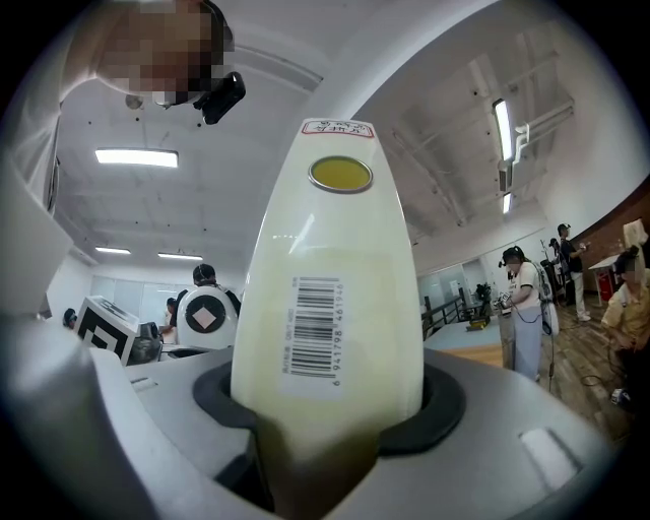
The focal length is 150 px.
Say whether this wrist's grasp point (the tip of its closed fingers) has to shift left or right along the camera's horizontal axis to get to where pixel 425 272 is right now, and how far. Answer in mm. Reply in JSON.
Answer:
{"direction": "right", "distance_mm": 4145}

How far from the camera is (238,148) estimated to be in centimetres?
193.9

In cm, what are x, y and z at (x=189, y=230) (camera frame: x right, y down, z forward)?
(-386.1, -94.4, 346.8)

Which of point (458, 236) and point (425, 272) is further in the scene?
point (425, 272)

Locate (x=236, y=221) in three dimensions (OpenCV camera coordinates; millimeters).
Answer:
(-2362, -1093, 3656)

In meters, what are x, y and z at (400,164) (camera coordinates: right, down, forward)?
(1.443, -1.910, 2.481)

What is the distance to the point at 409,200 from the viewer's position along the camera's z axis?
11.772ft

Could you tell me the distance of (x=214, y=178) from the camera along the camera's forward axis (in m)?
2.334

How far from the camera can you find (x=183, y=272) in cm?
397.2

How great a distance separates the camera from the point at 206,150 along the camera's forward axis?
1784 mm

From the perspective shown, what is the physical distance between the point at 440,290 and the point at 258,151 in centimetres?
805.0

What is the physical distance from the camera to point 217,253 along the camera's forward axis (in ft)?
15.313

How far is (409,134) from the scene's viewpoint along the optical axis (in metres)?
1.725

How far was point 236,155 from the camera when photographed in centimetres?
204.7

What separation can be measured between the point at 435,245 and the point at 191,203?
795.9 centimetres

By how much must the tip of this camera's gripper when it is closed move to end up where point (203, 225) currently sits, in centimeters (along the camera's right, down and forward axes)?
(-331.4, -107.0, 337.9)

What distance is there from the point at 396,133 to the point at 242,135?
229.1 cm

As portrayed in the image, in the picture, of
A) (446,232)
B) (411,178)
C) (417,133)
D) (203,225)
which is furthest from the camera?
(446,232)

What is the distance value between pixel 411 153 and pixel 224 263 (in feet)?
19.520

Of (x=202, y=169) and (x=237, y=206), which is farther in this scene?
(x=237, y=206)

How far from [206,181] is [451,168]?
16.143 feet

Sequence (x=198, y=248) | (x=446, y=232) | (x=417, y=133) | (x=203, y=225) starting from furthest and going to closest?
(x=446, y=232) > (x=198, y=248) > (x=203, y=225) > (x=417, y=133)

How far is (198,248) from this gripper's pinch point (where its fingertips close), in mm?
5856

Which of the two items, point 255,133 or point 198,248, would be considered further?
point 198,248

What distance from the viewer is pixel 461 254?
181.61 inches

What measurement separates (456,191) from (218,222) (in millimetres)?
6199
